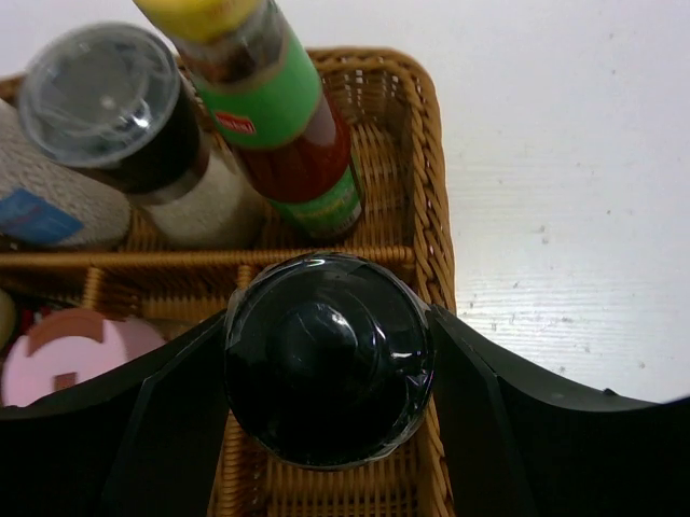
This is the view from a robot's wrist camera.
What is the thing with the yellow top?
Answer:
It is a bottle.
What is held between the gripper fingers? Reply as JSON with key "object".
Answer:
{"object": "item with a round, shiny black top"}
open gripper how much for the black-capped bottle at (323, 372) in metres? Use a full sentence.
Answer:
To grasp the black-capped bottle at (323, 372), the gripper must open about 0.054 meters.
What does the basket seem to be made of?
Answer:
Woven wicker
